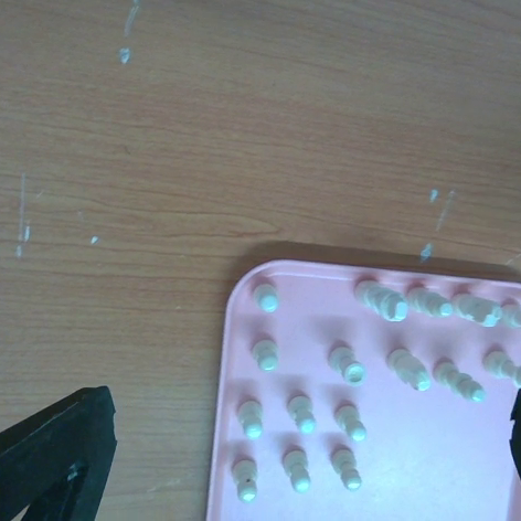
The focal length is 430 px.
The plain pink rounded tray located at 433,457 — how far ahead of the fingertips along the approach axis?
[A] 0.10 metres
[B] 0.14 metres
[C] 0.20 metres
B
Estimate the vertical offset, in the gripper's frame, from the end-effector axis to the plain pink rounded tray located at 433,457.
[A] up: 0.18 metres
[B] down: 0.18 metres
B
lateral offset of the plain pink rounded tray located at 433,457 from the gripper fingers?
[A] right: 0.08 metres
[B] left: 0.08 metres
A
